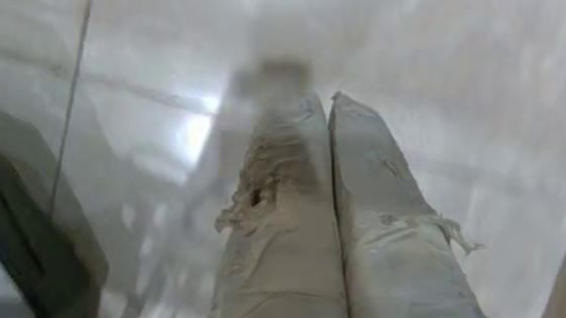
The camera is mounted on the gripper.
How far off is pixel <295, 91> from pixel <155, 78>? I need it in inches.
5.7
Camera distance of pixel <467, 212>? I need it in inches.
27.7
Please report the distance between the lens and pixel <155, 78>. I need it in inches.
26.3
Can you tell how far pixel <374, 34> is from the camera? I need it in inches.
25.9
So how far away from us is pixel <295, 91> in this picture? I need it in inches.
26.8
